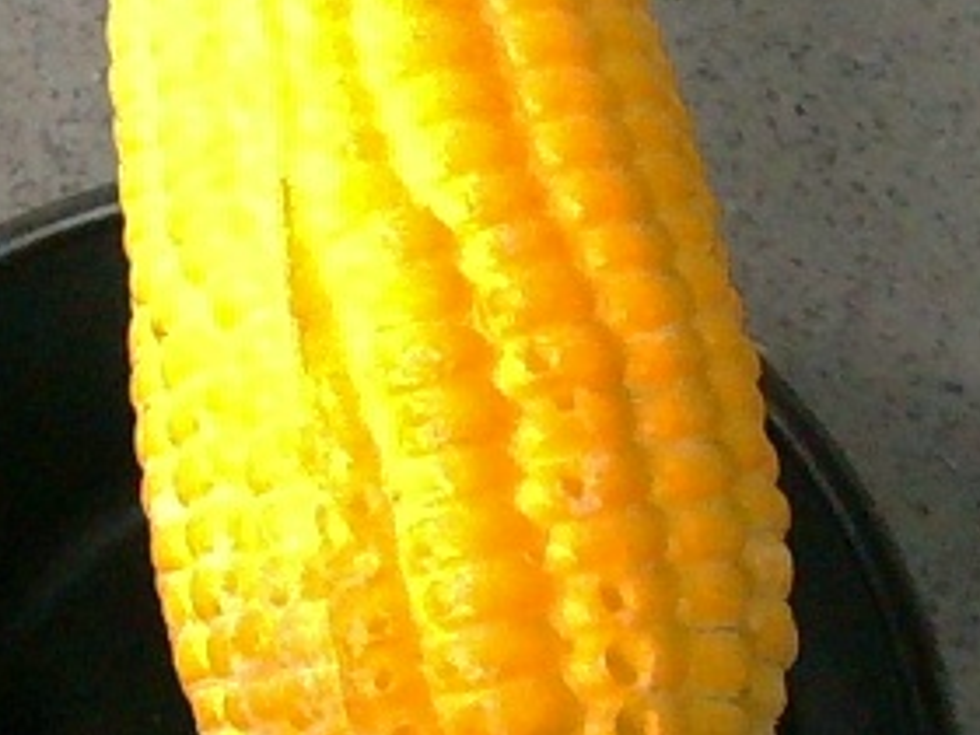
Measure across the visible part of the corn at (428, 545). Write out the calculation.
Actual size: about 4.3 cm
Endpoints: (162, 600), (775, 475)
Size in the image = sqrt((775 - 162)^2 + (600 - 475)^2) = 626 px
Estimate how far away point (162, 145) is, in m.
0.10
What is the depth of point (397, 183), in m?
0.09
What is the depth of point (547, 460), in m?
0.09
